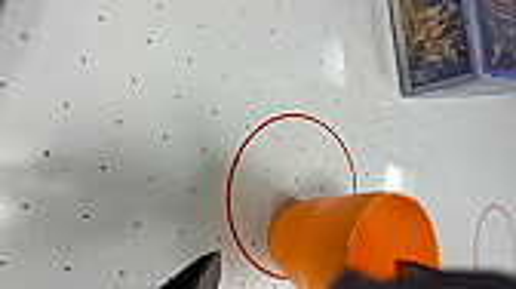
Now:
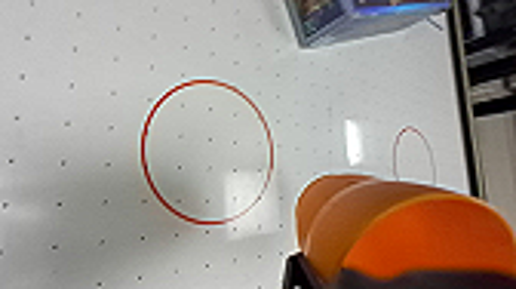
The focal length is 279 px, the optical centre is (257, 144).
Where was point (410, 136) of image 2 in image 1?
[496, 216]
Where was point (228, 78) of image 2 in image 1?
[327, 117]
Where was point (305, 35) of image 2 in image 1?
[411, 85]
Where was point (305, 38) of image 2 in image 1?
[411, 88]
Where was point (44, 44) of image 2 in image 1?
[163, 50]
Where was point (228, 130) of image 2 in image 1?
[316, 174]
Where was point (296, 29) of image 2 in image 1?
[401, 75]
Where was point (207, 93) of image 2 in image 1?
[303, 129]
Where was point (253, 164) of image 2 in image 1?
hidden
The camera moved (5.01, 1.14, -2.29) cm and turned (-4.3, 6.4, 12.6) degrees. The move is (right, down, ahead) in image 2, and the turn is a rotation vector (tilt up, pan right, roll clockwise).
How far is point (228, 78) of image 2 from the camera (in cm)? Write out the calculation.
Same point in image 1: (327, 117)
Lens distortion: small
Corrected for the turn = (327, 117) rotated by (4.3, -6.4, -12.6) degrees = (286, 85)
Parallax in x = 286 - 228 = 58 px
Pixels from centre = 286 - 257 = 29 px
Depth = (focal length * move right - pixels from centre * move ahead) / parallax = (279 * 5.01 - 29 * (-2.29)) / 58 = (1397.79 - (-66.41)) / 58 = 1464.2 / 58 = 25.2 cm
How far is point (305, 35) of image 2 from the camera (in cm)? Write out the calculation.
Same point in image 1: (411, 85)
Lens distortion: small
Corrected for the turn = (411, 85) rotated by (4.3, -6.4, -12.6) degrees = (358, 38)
Parallax in x = 358 - 305 = 53 px
Pixels from centre = 358 - 257 = 101 px
Depth = (focal length * move right - pixels from centre * move ahead) / parallax = (279 * 5.01 - 101 * (-2.29)) / 53 = (1397.79 - (-231.29)) / 53 = 1629.08 / 53 = 30.7 cm
